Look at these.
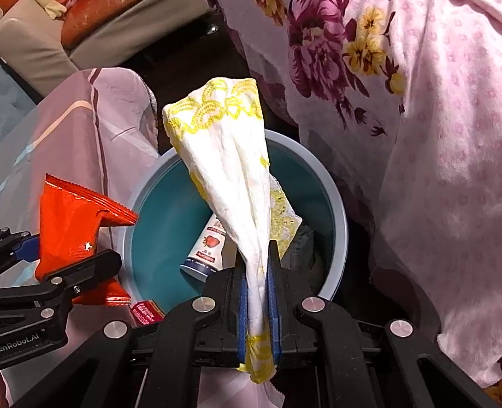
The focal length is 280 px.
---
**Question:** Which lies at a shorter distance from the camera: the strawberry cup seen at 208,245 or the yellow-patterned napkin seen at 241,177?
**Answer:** the yellow-patterned napkin

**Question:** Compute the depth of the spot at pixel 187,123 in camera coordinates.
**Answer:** 11.7 cm

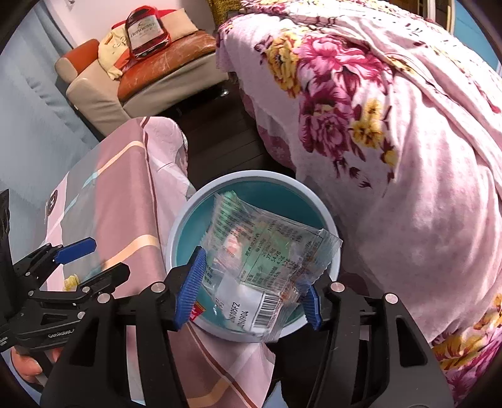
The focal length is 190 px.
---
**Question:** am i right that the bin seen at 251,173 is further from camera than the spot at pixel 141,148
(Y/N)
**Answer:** N

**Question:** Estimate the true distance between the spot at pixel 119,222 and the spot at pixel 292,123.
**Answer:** 33.4 cm

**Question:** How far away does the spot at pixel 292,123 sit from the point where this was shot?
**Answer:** 32.6 cm

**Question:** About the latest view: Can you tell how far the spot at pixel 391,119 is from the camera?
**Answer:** 13.6 cm

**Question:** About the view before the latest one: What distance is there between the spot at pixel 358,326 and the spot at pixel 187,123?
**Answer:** 10.2 cm

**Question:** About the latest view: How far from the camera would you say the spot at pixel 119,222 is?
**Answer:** 23.8 cm

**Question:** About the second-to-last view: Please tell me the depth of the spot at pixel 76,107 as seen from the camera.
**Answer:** 33.8 cm

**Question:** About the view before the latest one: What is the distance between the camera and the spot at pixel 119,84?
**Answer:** 48.3 cm

